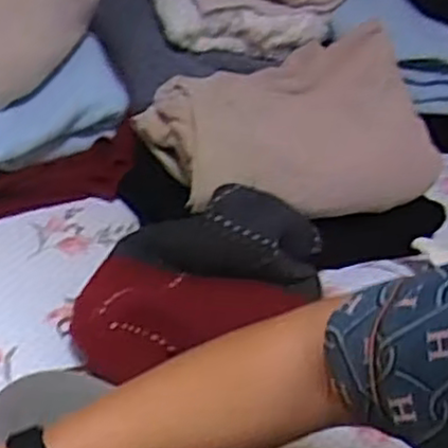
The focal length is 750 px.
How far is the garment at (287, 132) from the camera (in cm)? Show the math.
Edges: (163, 166), (410, 97)
Physical size ~ 31.6 cm
Size in pixels = sqrt((410 - 163)**2 + (166 - 97)**2) = 256 px
Distance = focal length * physical size / size in pixels = 750 * 31.6 / 256 = 92.6 cm
